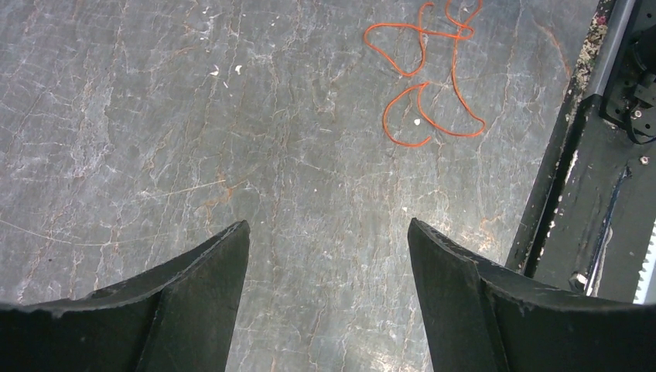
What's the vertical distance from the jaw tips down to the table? ~19.5 centimeters
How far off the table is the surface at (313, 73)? ~0.0 centimeters
